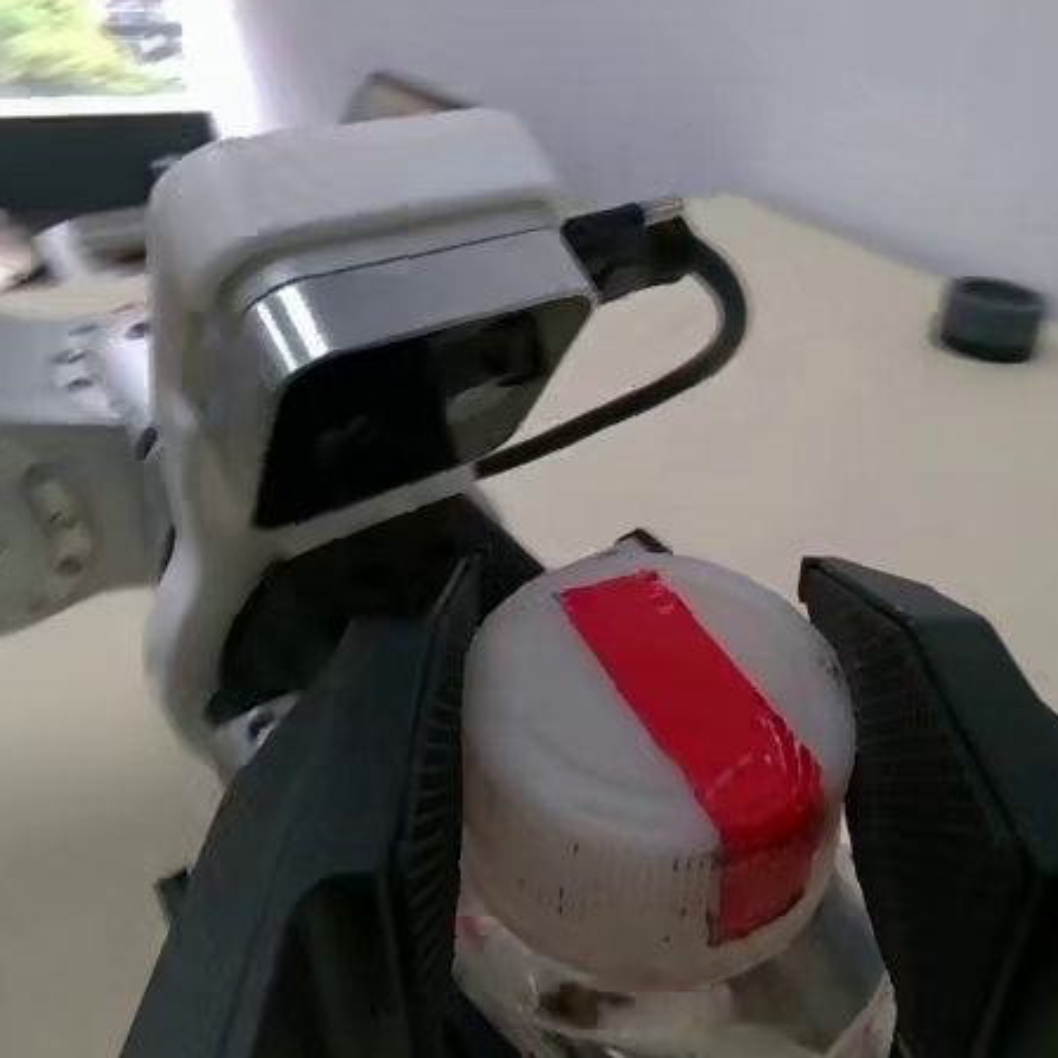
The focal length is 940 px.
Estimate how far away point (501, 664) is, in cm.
8.9
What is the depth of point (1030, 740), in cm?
6.7
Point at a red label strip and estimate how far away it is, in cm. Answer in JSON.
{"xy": [756, 782], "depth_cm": 7.7}
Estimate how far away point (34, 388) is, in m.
0.188
